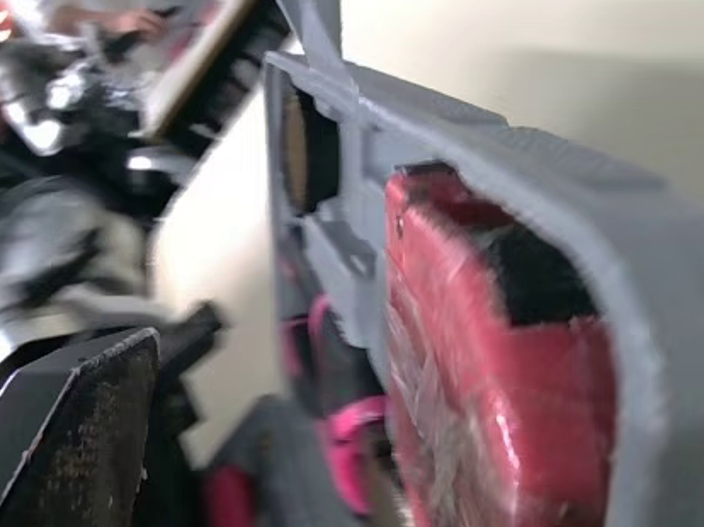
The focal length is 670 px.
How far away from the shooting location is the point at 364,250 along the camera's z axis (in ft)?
0.509

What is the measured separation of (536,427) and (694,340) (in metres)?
0.015

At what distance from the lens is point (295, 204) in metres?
0.194

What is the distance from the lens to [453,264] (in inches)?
2.81

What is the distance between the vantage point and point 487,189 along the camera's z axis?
0.075m

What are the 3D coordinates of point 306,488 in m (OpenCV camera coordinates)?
(-0.015, 0.071, 0.209)

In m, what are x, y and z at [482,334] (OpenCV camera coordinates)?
(0.012, 0.007, 0.065)

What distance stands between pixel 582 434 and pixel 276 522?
0.179m

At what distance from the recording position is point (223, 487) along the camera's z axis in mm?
242

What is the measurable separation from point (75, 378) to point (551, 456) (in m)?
0.048

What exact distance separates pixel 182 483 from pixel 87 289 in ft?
0.256

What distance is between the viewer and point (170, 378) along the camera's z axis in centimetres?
25.1

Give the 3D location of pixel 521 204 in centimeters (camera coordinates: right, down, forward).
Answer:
(1.7, -0.6, 6.8)

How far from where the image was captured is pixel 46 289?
0.218 m

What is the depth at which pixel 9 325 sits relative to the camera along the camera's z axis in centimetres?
21.2

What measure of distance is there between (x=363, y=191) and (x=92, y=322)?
0.410 feet

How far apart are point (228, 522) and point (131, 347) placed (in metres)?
0.164

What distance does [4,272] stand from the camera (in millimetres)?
226
